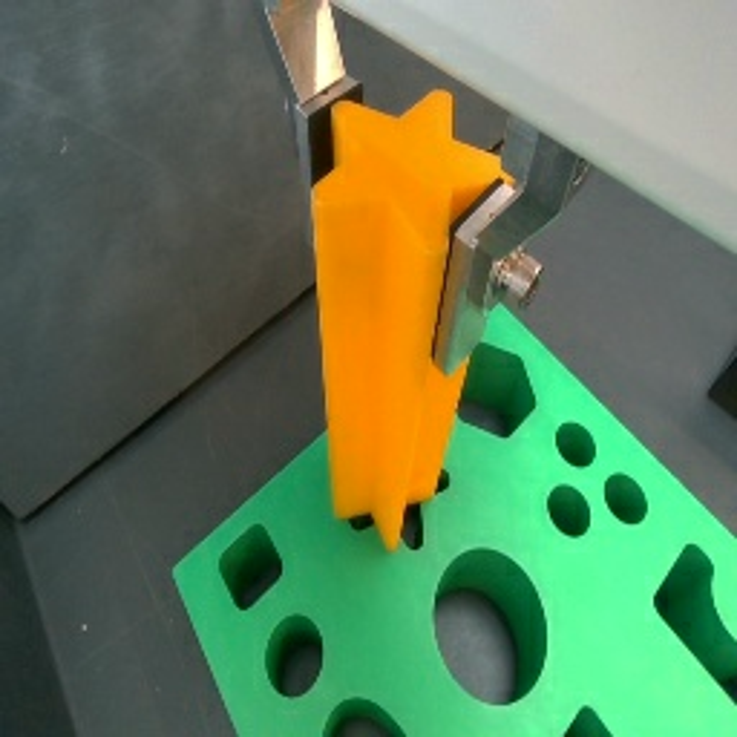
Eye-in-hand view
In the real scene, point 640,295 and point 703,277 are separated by 6.0 cm, point to point.
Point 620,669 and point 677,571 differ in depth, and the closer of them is point 620,669.
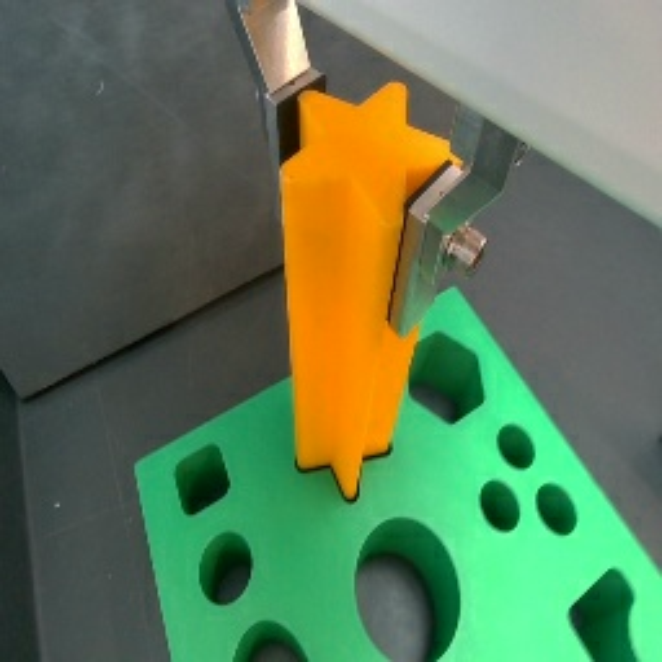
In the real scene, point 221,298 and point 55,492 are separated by 16.0 cm, point to point.
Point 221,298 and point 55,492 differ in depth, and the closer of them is point 55,492.
